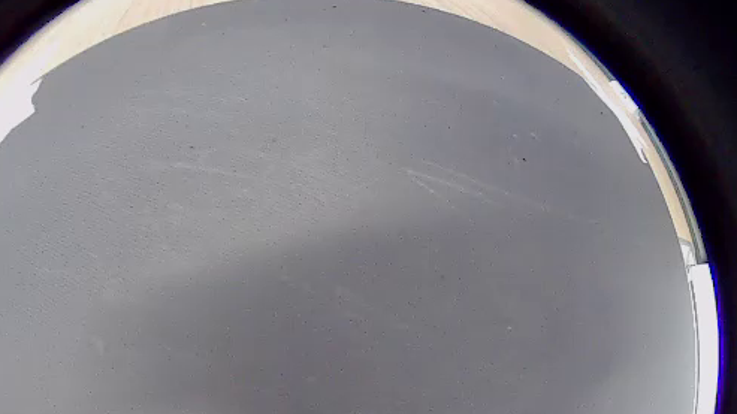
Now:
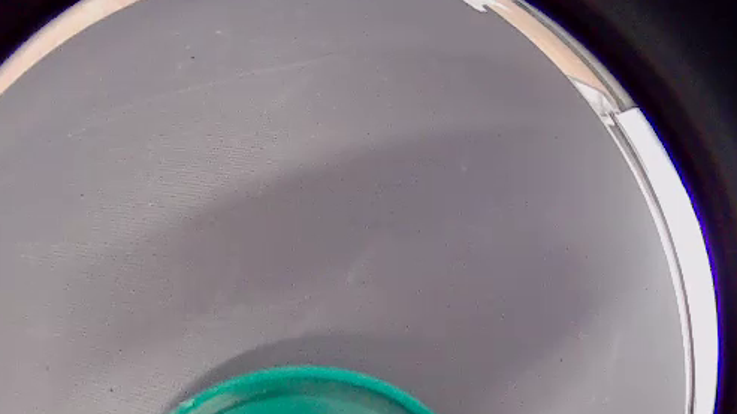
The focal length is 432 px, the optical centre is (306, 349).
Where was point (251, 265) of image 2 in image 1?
[556, 410]
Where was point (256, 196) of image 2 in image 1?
[568, 353]
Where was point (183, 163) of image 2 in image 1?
[532, 298]
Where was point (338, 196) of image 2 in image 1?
[599, 366]
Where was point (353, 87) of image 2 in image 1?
[611, 265]
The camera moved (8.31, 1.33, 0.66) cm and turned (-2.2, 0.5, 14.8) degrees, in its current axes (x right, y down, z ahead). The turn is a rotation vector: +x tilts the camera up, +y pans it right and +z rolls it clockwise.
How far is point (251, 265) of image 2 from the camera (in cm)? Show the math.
Same point in image 1: (556, 410)
Lens distortion: too large to triangulate
Depth: about 9.1 cm
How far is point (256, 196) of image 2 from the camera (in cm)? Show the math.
Same point in image 1: (568, 353)
Lens distortion: too large to triangulate
Depth: about 9.1 cm
